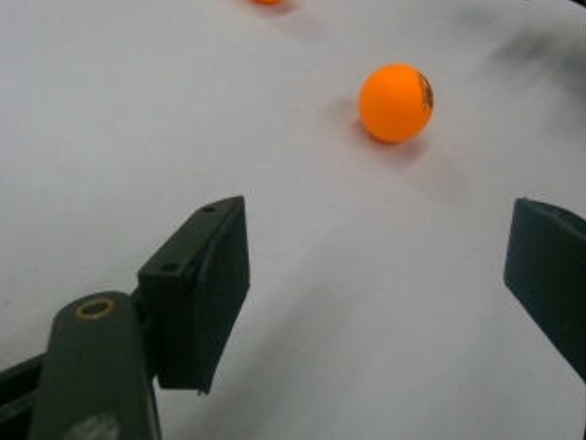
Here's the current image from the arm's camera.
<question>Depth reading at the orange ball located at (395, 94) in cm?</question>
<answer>19.9 centimeters</answer>
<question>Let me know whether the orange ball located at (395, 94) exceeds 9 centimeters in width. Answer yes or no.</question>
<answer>no</answer>
